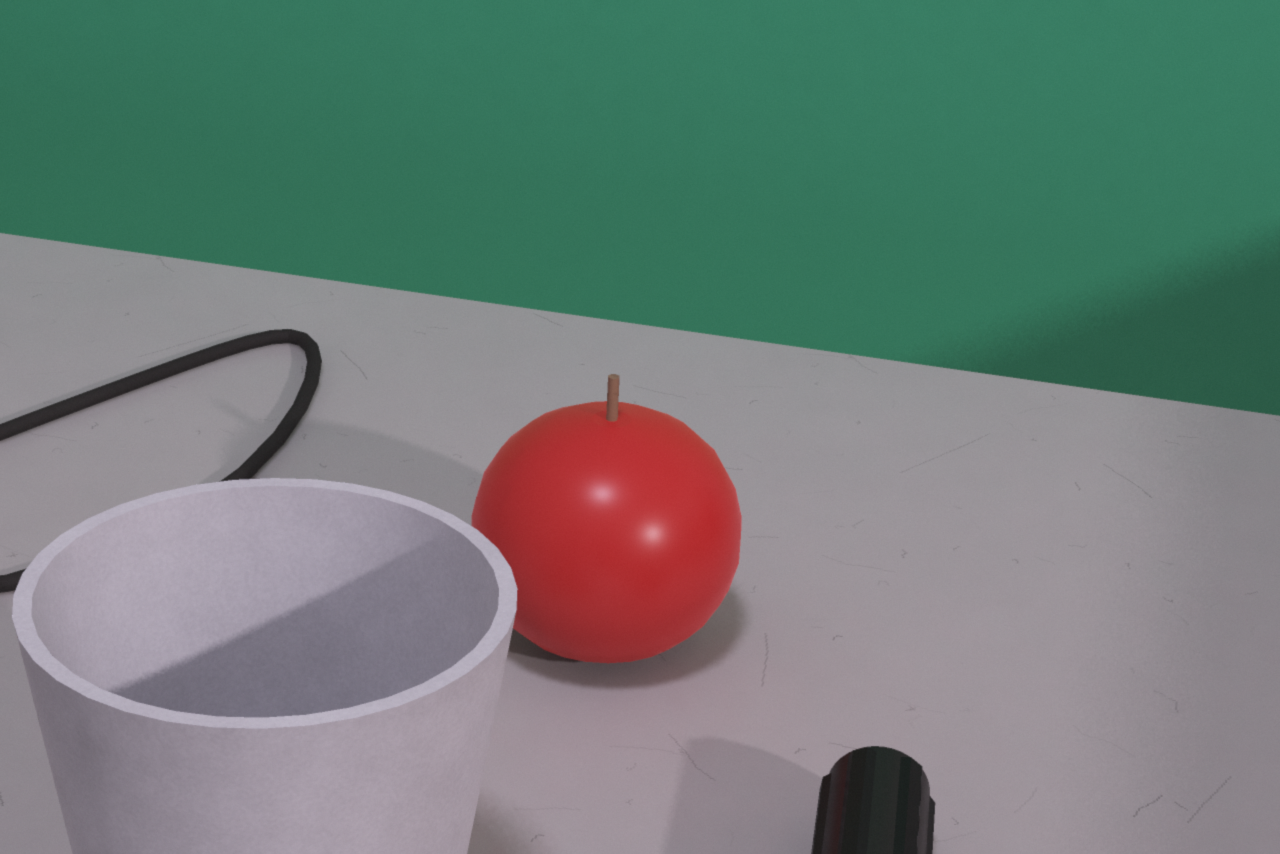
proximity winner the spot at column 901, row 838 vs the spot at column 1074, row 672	the spot at column 901, row 838
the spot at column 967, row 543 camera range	604 millimetres
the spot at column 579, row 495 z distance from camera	515 millimetres
